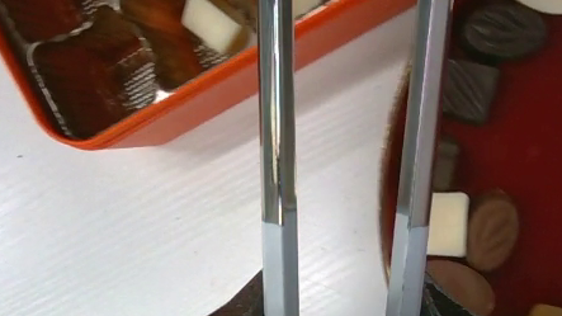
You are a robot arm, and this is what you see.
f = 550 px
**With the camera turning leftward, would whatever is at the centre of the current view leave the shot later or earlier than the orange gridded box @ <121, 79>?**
Earlier

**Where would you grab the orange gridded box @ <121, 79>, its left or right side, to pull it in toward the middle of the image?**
Right

